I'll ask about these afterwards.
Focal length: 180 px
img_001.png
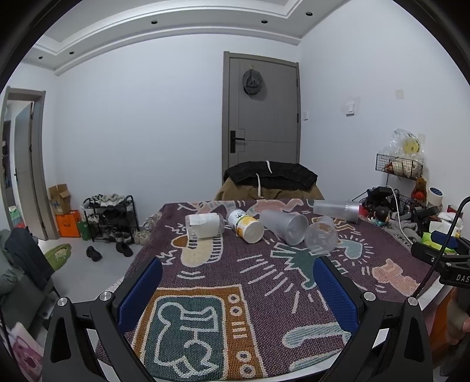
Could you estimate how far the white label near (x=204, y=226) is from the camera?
It's 0.488 m away.
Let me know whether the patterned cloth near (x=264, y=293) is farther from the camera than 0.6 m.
no
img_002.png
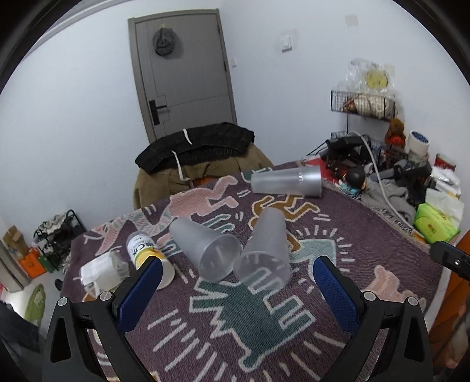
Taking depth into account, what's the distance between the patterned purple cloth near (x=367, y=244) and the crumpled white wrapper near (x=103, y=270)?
Estimated: 0.530 m.
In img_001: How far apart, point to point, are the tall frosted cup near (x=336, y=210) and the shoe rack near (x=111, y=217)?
Roughly 2.026 m.
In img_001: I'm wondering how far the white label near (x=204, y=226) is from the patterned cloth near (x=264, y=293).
My estimate is 0.253 m.
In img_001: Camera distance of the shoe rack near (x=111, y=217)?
Roughly 1.639 m from the viewpoint.
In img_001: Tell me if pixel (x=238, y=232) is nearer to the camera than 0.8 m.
yes
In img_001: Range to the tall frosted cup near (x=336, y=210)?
0.619 m from the camera.
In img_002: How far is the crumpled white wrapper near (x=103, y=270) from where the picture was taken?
Roughly 0.263 m.
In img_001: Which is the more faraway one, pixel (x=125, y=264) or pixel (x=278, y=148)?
Pixel (x=278, y=148) sits farther back.
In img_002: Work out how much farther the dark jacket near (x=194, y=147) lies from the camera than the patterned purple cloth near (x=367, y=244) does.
Looks like 0.388 m.
